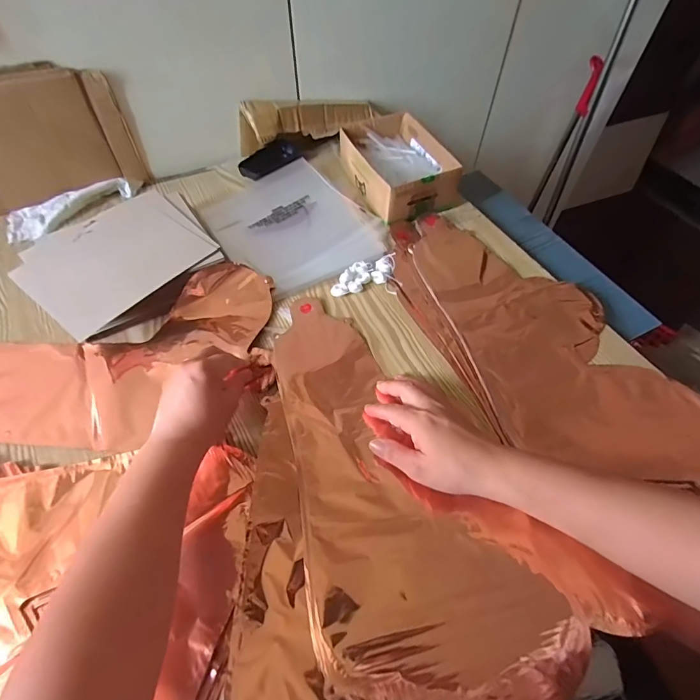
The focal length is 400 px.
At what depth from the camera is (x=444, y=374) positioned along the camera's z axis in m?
0.472

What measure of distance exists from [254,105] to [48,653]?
0.740 meters

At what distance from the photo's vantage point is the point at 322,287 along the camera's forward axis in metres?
0.545

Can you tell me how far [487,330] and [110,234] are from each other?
19.81 inches

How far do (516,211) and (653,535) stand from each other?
1.751 ft

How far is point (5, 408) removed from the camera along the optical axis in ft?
1.458

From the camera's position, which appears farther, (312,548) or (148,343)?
(148,343)

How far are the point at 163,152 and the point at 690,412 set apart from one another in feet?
2.734

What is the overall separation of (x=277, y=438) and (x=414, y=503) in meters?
0.153

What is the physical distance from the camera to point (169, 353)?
485 mm

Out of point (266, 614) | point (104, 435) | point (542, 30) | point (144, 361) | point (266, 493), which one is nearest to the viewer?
point (266, 614)

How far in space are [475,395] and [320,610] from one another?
26.5 cm

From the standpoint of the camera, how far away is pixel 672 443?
417 mm

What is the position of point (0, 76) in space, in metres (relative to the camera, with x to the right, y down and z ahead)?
(-0.454, -0.354, 0.519)

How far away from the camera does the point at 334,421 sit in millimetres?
434

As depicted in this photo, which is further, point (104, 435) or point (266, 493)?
point (104, 435)

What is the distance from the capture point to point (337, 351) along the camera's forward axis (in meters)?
0.485

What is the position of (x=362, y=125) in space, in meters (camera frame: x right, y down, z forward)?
(0.021, -0.379, 0.677)

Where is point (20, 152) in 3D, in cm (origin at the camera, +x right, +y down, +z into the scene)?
(-48.3, -29.0, 58.7)

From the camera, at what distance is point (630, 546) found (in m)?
0.306

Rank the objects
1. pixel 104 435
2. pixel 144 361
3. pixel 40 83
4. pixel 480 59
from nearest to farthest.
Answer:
1. pixel 104 435
2. pixel 144 361
3. pixel 40 83
4. pixel 480 59

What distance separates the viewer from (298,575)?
0.350m

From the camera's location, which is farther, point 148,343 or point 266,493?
point 148,343
